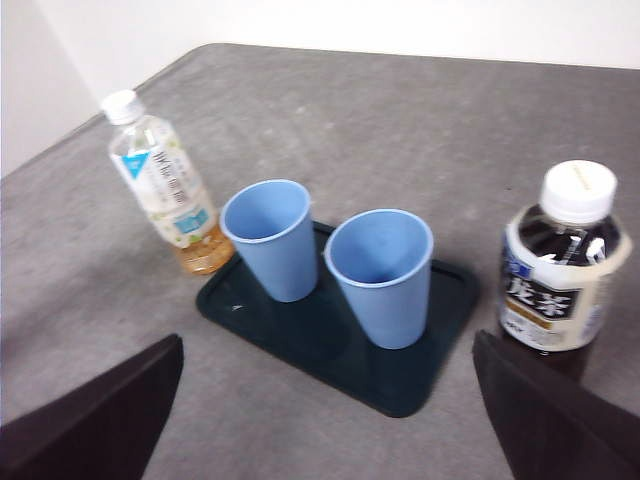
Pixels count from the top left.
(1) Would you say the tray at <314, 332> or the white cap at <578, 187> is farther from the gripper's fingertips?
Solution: tray
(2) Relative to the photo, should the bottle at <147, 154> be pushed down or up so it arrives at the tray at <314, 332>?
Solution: down
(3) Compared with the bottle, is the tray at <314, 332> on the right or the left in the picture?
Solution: right
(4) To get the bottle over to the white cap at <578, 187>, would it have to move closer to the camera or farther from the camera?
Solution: closer
